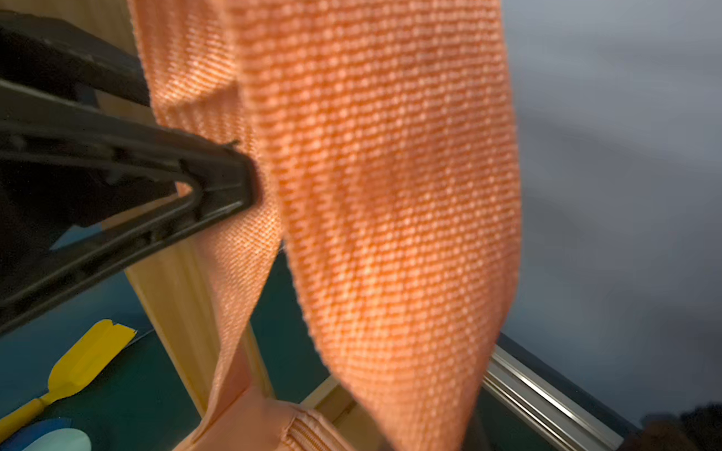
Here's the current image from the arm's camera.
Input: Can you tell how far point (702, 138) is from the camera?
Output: It's 0.200 meters away.
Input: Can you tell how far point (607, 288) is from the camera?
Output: It's 0.300 meters away.
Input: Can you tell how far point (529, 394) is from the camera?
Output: It's 0.385 meters away.
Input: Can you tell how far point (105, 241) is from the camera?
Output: It's 0.121 meters away.
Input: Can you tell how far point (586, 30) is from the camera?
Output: It's 0.224 meters away.
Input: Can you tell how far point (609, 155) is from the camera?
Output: It's 0.250 meters away.
